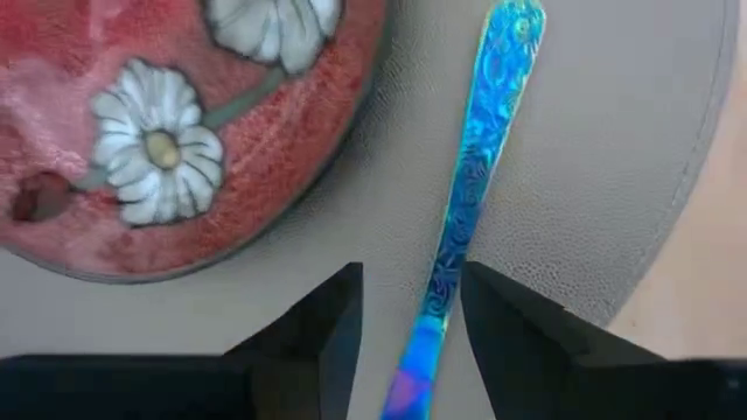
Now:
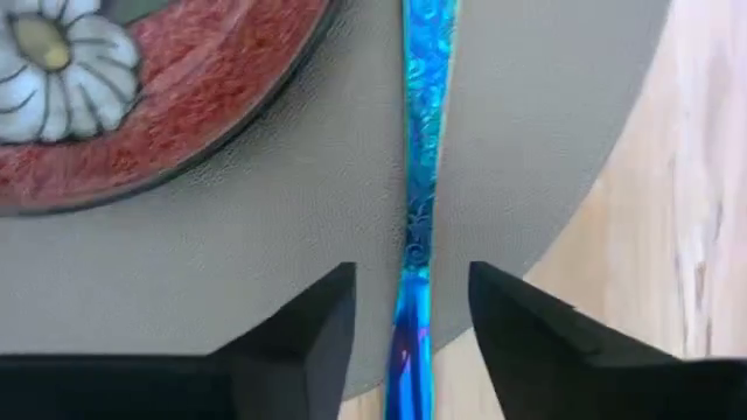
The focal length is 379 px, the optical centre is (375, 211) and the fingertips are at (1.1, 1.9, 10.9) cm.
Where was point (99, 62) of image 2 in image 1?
[197, 159]
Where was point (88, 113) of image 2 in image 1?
[188, 199]
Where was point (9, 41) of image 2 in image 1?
[143, 152]
